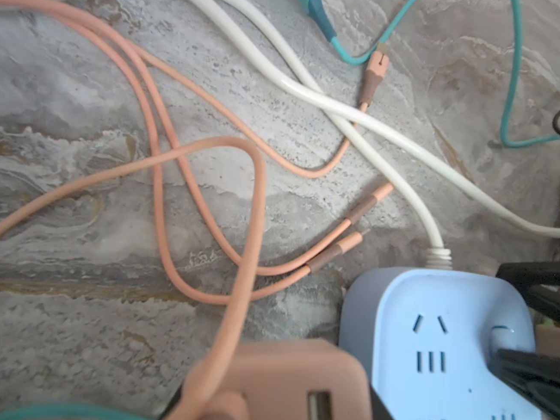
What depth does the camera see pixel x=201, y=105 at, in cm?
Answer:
13.7 cm
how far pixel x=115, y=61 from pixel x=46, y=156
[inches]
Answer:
1.9 in
